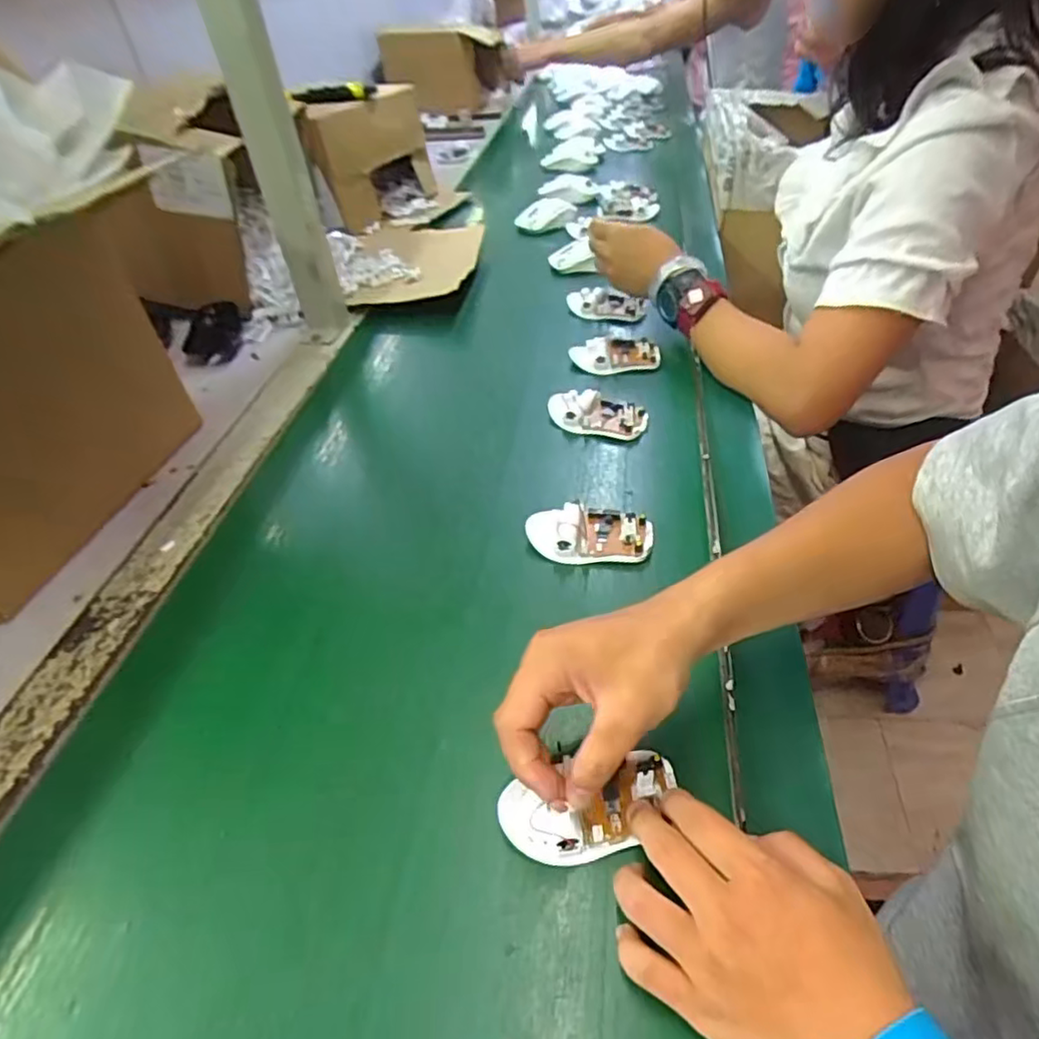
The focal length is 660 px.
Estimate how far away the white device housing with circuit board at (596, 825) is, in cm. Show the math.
Edges: (498, 825), (676, 783)
Actual span ≈ 10.0 cm
Apparent span = √((676 − 498)² + (825 − 783)²) = 183 px
Depth = focal length × actual span / apparent span = 660 × 10.0 / 183 = 36.1 cm
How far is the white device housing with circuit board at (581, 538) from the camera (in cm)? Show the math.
Edges: (525, 534), (653, 534)
Actual span ≈ 10.0 cm
Apparent span = 653 − 525 = 128 px
Depth = focal length × actual span / apparent span = 660 × 10.0 / 128 = 51.6 cm
